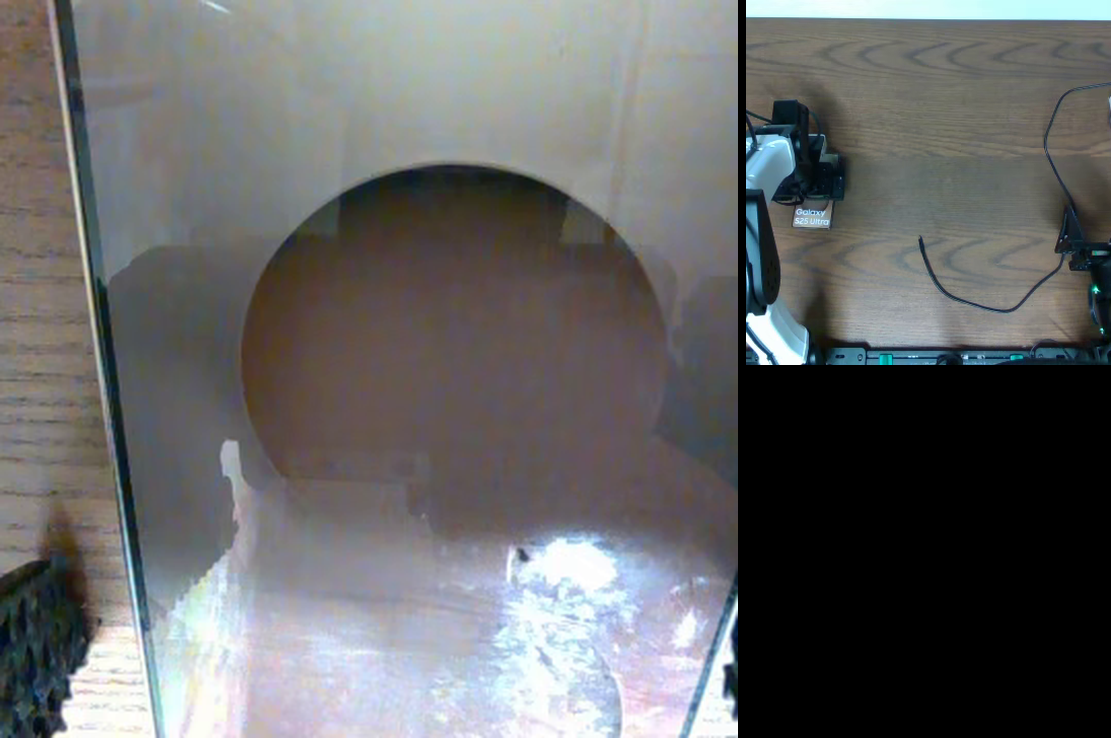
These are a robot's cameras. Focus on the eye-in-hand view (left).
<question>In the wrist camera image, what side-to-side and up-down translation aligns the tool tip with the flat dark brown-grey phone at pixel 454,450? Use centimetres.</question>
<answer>0.5 right / 2.7 up</answer>
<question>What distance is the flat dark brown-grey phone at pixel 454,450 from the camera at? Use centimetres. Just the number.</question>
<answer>8.1</answer>
